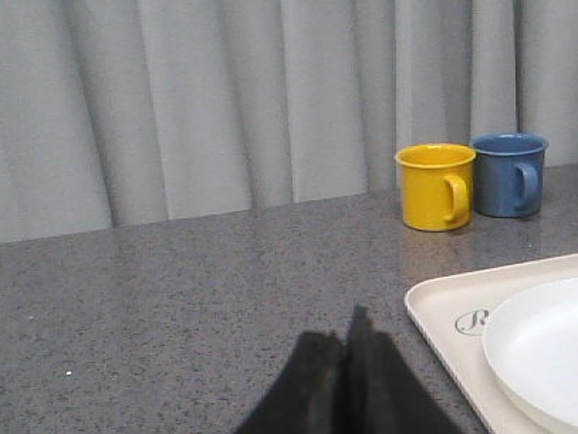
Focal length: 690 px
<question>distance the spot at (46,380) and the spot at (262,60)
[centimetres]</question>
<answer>38.9</answer>
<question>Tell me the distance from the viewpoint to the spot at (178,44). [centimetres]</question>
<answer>69.7</answer>
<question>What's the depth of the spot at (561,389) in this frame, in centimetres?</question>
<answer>39.9</answer>
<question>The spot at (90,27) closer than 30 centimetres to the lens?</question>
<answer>no</answer>
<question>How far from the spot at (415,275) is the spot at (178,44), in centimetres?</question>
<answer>32.9</answer>
